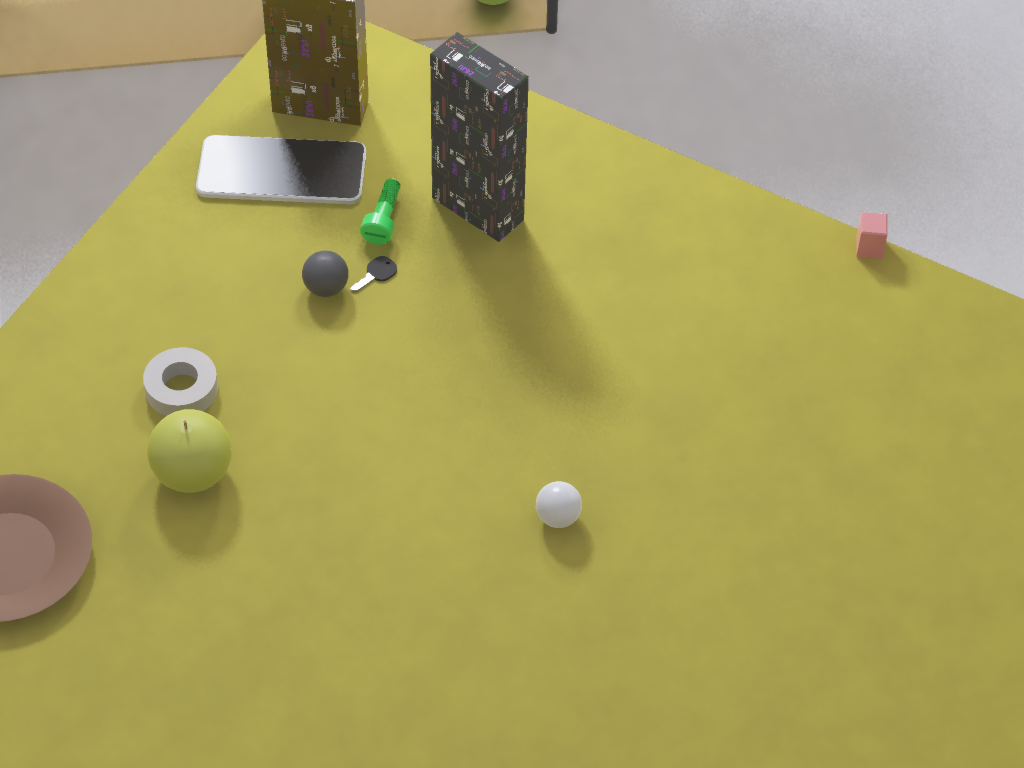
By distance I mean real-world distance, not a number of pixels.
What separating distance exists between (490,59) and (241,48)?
1.606m

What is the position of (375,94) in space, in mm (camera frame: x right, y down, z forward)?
(-135, -286, 2373)

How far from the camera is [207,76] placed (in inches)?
143.52

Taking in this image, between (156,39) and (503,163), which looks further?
(156,39)

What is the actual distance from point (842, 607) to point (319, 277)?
0.560 m

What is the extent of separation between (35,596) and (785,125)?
1880 mm

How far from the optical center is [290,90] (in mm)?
2326

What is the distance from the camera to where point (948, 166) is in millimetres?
3561

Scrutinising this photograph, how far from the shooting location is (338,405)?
2143mm

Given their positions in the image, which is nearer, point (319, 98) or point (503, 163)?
point (503, 163)

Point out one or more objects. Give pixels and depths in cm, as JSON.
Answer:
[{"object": "block", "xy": [871, 235], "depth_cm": 223.0}, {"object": "box", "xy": [478, 135], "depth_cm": 216.8}]

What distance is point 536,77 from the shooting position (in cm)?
365.6

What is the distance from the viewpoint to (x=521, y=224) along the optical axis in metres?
2.275

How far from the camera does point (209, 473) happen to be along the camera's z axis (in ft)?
6.712

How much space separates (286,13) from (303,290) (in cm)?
26.1

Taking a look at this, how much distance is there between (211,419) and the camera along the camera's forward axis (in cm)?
205.9

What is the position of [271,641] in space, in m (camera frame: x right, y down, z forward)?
(-0.200, 0.214, 1.995)

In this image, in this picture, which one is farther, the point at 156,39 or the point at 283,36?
the point at 156,39
